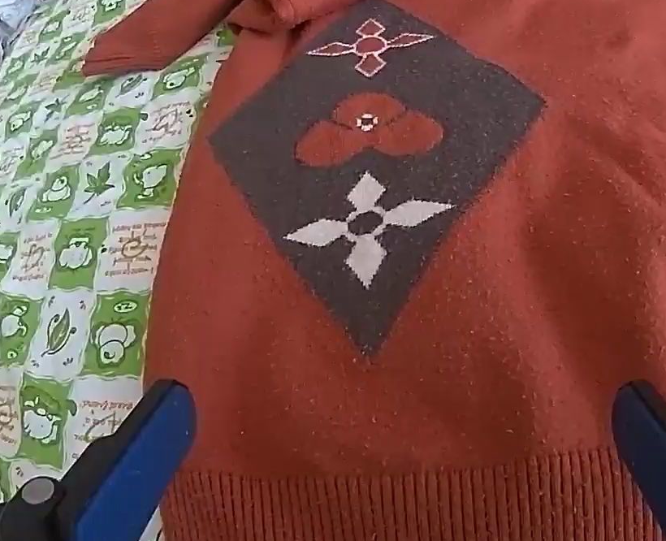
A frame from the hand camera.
From where the picture was taken, pixel (382, 283) is about 19.6 cm away.
In terms of distance to the camera, between pixel (244, 140) and pixel (281, 464) the larger belongs to pixel (244, 140).
Pixel (504, 321) sits 17.4 cm from the camera.
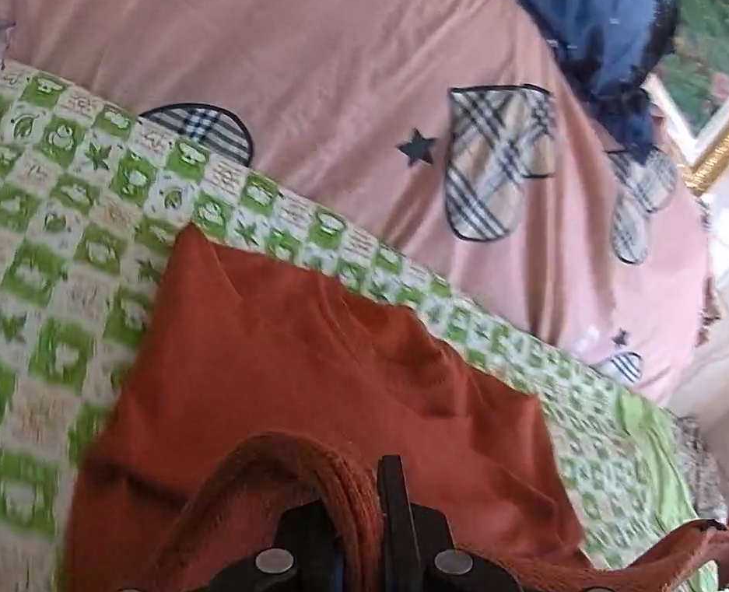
From where the picture was taken, pixel (467, 347) is about 58.8 cm away.
In terms of distance to the camera, between pixel (253, 29) and pixel (677, 458) the larger belongs to pixel (677, 458).
Pixel (169, 29) sits 36.9 cm from the camera.
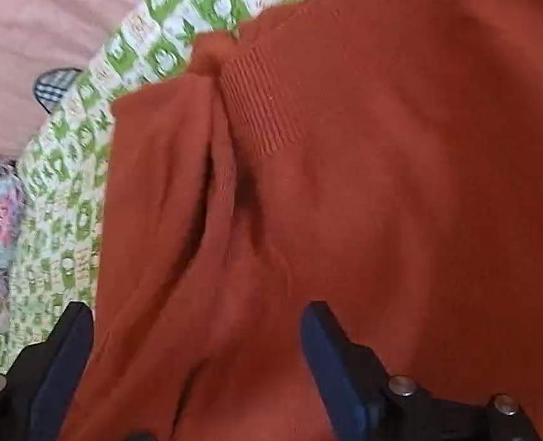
From where the picture was taken, pixel (36, 296) is about 46.5 cm away.
In terms of distance to the camera, between pixel (284, 82) and pixel (498, 319) the larger belongs to pixel (284, 82).
Pixel (170, 61) sits 29.8 cm from the camera.
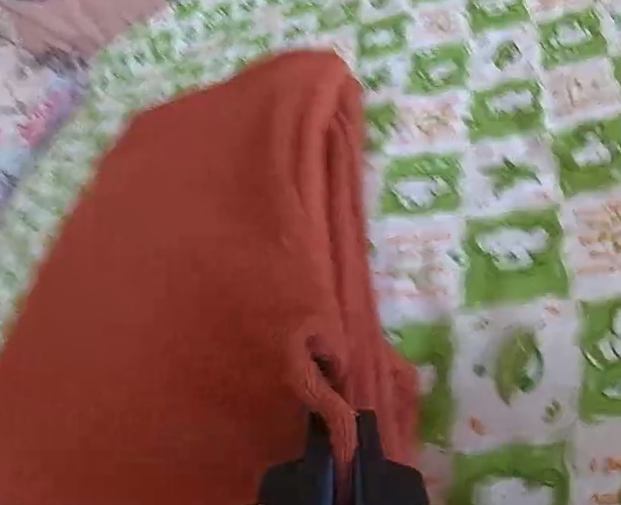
From where the picture was taken, pixel (587, 182) is about 16.8 cm away.
In terms of distance to the camera, between pixel (328, 343) and pixel (100, 363) the larger belongs to pixel (100, 363).
Pixel (182, 324) sits 17.3 cm from the camera.
